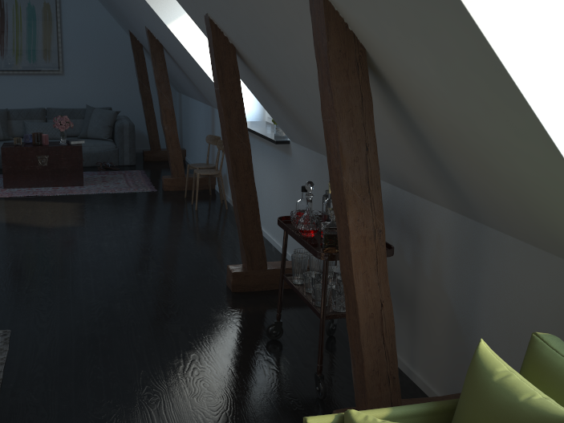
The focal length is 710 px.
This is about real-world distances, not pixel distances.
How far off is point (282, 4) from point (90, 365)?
6.92 ft

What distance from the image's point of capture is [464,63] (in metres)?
2.02

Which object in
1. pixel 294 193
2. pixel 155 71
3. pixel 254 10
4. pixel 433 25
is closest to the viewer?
pixel 433 25

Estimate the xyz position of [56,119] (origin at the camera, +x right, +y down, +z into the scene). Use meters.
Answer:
(-2.68, -1.09, 8.32)

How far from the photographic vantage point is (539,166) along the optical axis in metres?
2.14

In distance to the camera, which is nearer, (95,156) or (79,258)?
(79,258)

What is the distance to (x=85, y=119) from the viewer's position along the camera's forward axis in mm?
10038

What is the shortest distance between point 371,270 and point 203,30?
9.38ft

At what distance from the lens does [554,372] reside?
207 centimetres

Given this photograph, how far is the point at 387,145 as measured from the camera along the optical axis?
3338mm

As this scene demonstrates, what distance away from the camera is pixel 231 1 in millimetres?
3716

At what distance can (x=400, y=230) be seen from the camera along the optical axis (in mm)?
3770

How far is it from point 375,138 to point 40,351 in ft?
7.61

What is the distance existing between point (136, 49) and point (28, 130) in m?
1.90

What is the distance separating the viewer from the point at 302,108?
14.0 ft

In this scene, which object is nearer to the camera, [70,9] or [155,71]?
[155,71]

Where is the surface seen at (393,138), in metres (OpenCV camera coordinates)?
(0.49, -0.32, 3.16)

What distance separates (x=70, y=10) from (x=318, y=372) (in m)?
8.57

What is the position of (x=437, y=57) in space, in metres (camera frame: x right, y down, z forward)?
(0.46, -0.46, 2.14)

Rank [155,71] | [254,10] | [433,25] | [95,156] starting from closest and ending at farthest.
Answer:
[433,25]
[254,10]
[155,71]
[95,156]

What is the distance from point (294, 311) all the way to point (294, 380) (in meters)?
0.98

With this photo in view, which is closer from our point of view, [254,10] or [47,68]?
[254,10]

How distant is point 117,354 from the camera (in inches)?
153
